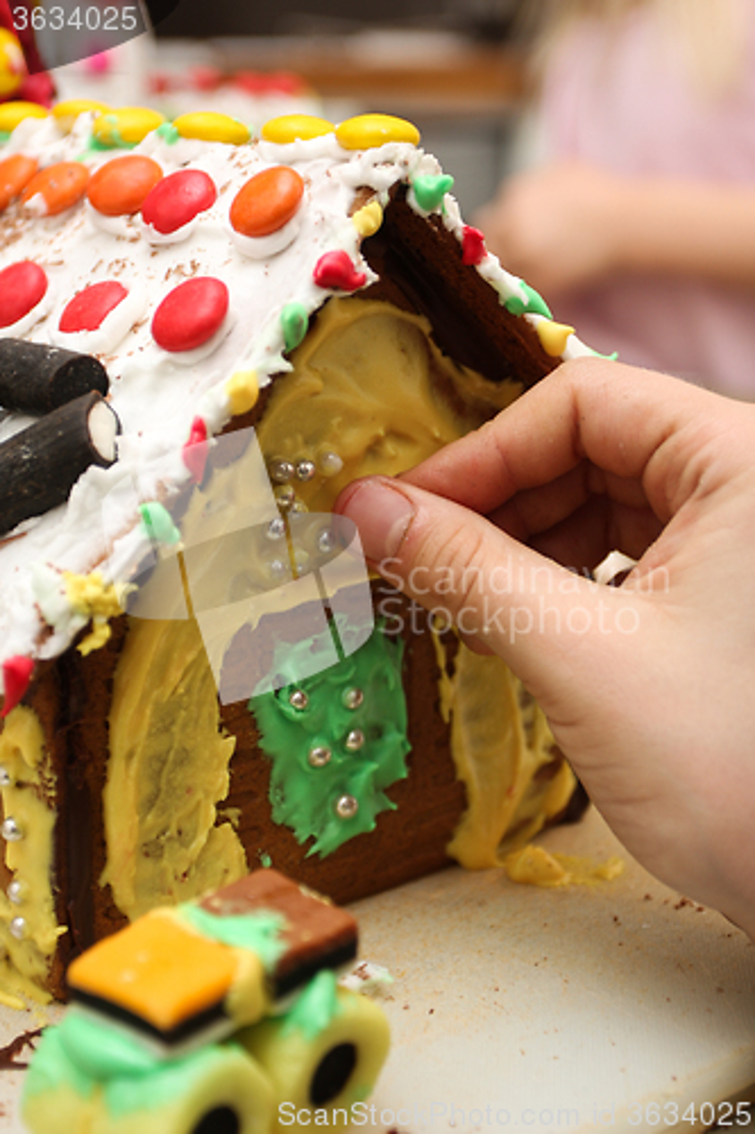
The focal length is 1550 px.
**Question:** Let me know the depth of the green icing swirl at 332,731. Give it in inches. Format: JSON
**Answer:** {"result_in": 13.1}

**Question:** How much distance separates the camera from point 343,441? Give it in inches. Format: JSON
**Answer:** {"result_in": 12.5}

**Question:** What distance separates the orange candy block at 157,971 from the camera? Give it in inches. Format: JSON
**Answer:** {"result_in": 9.5}

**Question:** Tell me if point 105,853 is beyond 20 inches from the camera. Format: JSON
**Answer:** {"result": false}

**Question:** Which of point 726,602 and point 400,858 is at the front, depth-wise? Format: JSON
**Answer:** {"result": "point 726,602"}

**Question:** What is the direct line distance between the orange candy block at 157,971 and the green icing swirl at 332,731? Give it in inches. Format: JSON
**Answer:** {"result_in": 3.9}

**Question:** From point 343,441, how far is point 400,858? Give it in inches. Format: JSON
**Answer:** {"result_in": 4.0}

